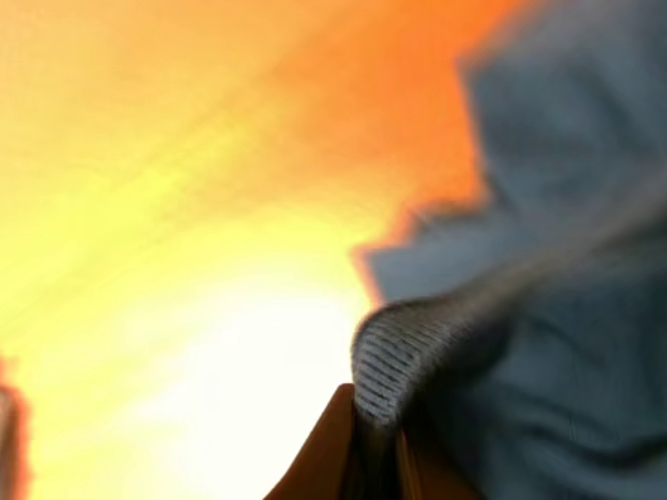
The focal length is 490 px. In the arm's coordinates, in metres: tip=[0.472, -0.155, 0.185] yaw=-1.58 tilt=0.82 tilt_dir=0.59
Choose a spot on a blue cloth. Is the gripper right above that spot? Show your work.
Blue cloth: pixel (666, 389)
Going straight down, the gripper lands at: (567, 364)
Error right in the picture ≈ 0.045 m
Error up in the picture ≈ -0.012 m
Picture right, in the arm's axes = (cos(yaw), sin(yaw)) = (cos(-1.58), sin(-1.58)) = (-0.009, -1.000)
Picture up, in the arm's axes = (-sin(yaw), cos(yaw)) = (1.000, -0.009)
Move = error right × picture right + error up × picture up = 0.045 × (-0.009, -1.000) + (-0.012) × (1.000, -0.009) = (-0.012, -0.045) m
New position = tip + move = (0.472, -0.155) + (-0.012, -0.045) = (0.460, -0.200) m
Distance to move = √((-0.012)² + (-0.045)²) = 0.047 m
Lined up (within 0.02 m)? 0.047 ≥ 0.02, so no
